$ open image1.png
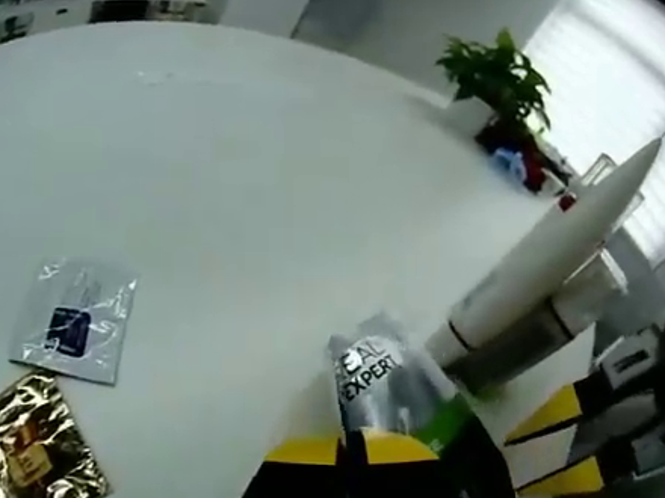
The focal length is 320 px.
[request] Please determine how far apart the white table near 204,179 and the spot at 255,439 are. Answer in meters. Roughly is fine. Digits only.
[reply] 0.18
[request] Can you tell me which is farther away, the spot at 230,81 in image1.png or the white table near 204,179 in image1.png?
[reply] spot at 230,81 in image1.png
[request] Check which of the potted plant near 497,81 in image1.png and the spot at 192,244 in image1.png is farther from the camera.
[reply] potted plant near 497,81 in image1.png
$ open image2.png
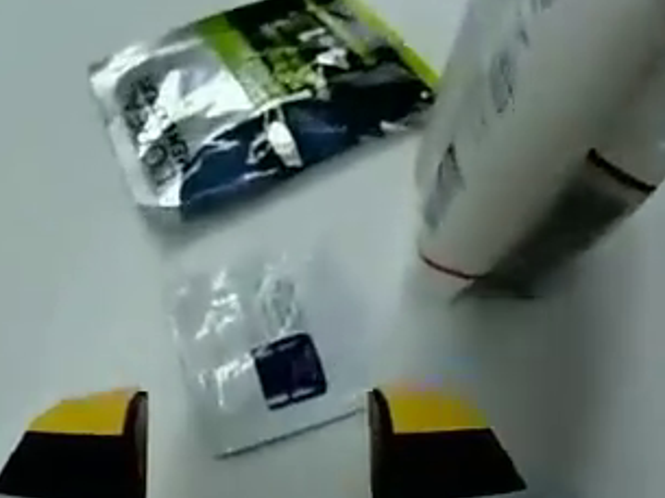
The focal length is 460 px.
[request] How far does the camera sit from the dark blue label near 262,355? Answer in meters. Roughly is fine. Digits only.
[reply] 0.15
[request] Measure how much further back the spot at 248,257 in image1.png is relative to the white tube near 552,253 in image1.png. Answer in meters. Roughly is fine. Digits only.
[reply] 0.07
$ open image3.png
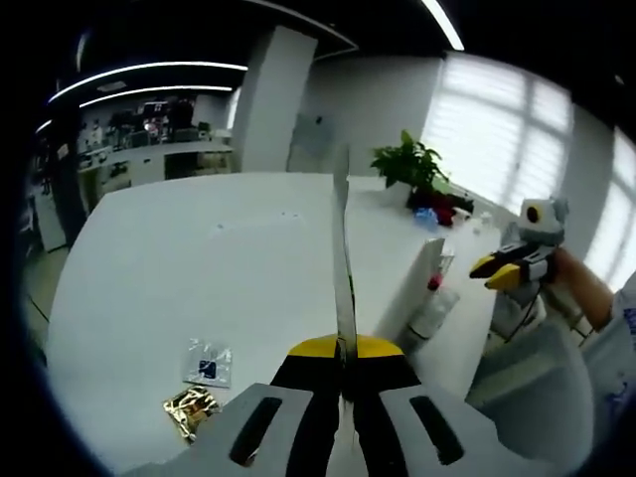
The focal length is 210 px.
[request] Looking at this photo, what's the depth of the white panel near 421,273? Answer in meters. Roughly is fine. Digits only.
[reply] 0.17
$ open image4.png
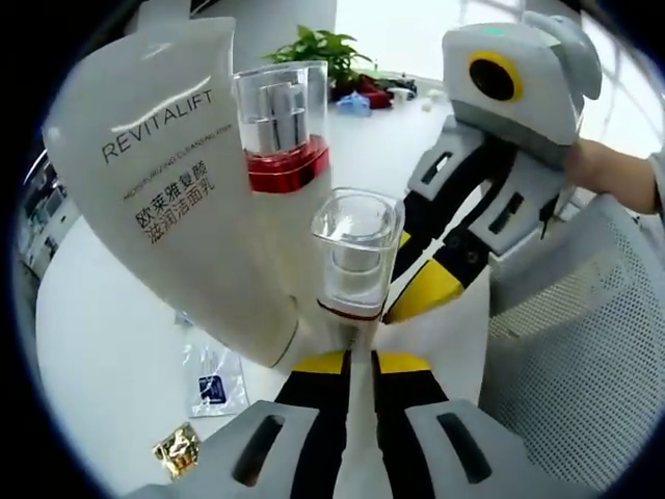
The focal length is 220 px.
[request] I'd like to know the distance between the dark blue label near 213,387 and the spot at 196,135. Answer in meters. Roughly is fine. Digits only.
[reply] 0.17
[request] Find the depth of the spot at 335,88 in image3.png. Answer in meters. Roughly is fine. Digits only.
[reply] 2.48
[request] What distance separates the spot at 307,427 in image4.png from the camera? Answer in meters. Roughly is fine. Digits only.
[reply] 0.05
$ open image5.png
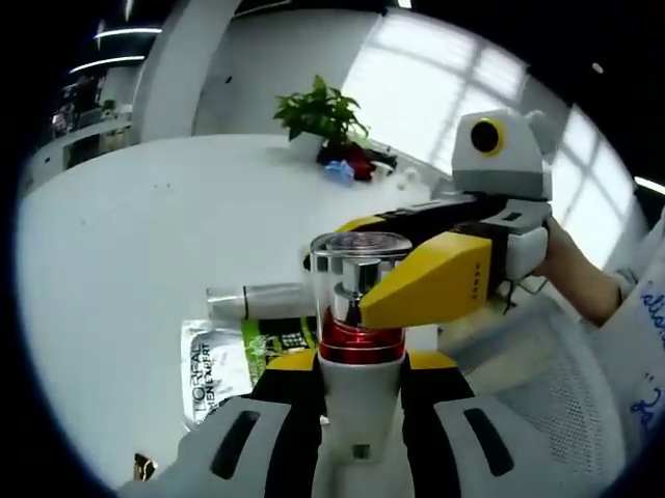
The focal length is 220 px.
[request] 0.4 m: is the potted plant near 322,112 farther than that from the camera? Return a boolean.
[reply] true
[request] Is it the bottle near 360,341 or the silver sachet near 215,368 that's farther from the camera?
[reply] silver sachet
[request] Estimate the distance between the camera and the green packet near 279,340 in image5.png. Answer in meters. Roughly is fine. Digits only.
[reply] 0.19
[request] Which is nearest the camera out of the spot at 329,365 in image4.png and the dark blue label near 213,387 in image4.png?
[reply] spot at 329,365 in image4.png
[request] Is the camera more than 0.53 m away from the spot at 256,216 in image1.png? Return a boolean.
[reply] false
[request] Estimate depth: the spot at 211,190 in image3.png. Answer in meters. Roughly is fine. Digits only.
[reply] 0.67
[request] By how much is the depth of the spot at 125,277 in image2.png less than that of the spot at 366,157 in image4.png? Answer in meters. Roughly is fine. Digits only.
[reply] 0.20
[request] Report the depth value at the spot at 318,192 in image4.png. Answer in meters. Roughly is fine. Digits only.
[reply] 0.08
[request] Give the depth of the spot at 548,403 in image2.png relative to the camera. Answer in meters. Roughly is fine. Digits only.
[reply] 0.16
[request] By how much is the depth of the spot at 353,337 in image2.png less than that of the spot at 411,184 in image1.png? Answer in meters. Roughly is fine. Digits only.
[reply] 0.21
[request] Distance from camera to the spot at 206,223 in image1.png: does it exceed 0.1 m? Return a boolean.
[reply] true
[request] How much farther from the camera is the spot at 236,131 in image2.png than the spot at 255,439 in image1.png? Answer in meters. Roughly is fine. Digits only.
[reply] 0.08
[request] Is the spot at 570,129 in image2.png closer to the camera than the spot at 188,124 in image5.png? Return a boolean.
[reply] true
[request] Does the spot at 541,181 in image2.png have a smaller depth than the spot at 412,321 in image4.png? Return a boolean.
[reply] true
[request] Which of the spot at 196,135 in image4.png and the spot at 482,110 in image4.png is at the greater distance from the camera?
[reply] spot at 482,110 in image4.png
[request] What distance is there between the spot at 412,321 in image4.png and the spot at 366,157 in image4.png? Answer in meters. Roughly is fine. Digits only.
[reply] 0.30
